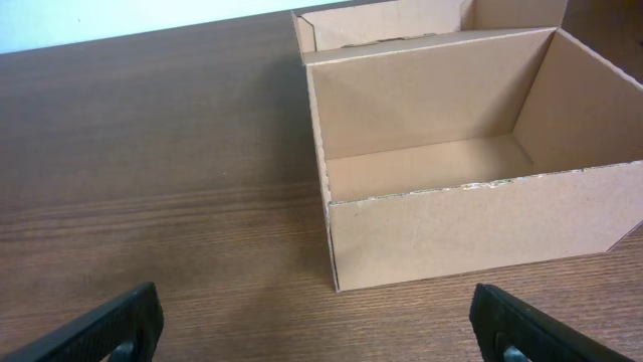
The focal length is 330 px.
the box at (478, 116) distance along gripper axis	220 millimeters
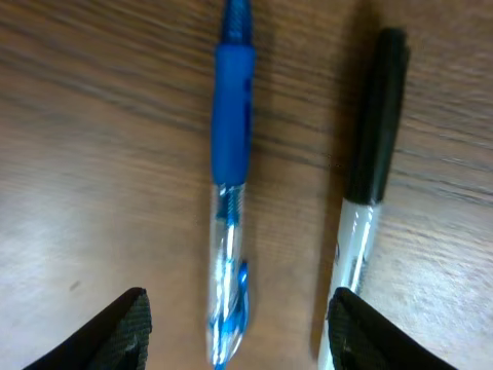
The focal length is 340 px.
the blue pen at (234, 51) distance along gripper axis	26 millimeters
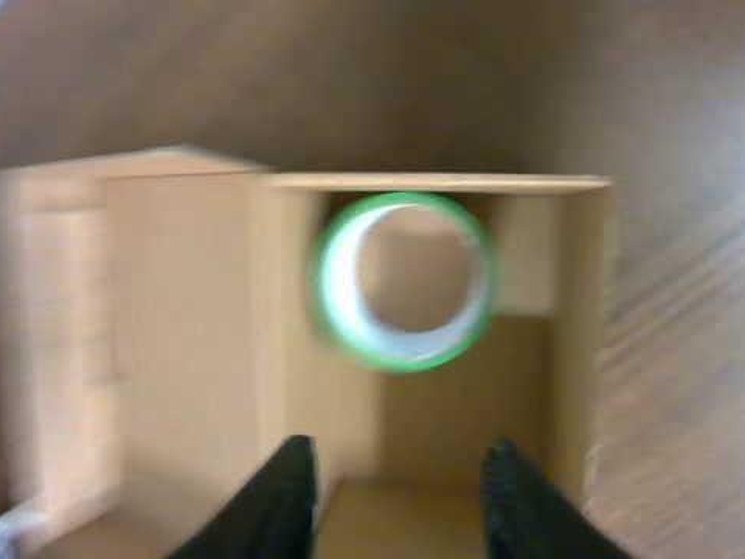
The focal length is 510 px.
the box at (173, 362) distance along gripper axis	134 millimeters
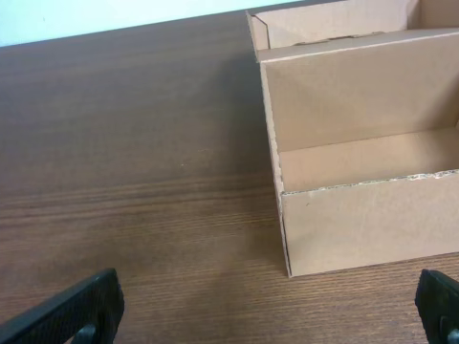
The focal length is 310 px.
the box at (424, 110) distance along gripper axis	220 millimeters
